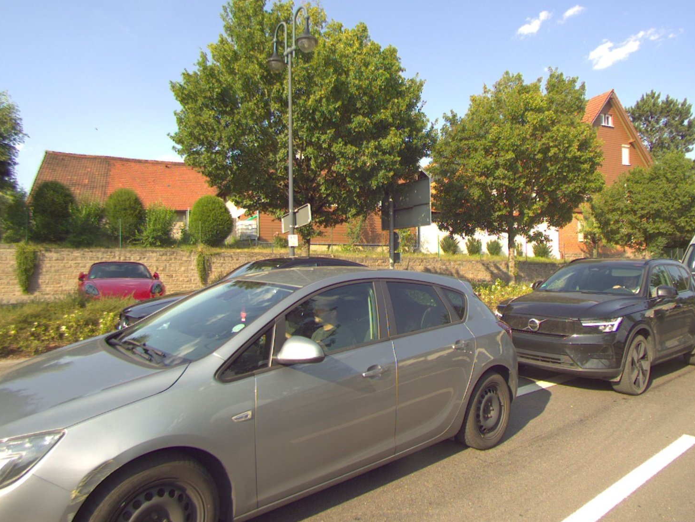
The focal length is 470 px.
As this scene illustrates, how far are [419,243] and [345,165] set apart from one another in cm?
1866

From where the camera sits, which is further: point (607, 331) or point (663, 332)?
point (663, 332)

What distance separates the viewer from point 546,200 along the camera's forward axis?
18365 mm

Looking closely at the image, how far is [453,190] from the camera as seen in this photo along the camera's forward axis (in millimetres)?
17900

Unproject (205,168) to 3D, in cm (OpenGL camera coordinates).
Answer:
(-388, 243, -1296)

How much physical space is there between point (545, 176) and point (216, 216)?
49.0ft

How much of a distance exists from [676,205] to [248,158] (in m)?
21.1

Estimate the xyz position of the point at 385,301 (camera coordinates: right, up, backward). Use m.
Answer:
(0.27, -0.27, -3.30)

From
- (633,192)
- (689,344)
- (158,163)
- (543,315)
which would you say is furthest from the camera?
(158,163)

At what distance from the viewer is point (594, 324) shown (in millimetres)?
5377

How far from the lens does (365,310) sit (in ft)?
11.2

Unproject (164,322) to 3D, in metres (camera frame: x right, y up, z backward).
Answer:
(-1.32, -0.42, -3.41)

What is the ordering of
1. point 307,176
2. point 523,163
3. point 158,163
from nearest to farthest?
1. point 307,176
2. point 523,163
3. point 158,163

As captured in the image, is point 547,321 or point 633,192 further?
point 633,192

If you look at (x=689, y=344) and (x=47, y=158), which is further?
(x=47, y=158)

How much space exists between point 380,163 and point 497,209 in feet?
24.6

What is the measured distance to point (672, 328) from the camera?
617 centimetres

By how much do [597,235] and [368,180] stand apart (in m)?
27.1

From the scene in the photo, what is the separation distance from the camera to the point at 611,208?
24.5 metres

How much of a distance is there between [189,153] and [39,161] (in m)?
32.4

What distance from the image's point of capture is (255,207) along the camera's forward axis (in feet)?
45.9

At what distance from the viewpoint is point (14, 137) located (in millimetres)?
21279

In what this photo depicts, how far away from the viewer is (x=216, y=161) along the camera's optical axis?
12.5m
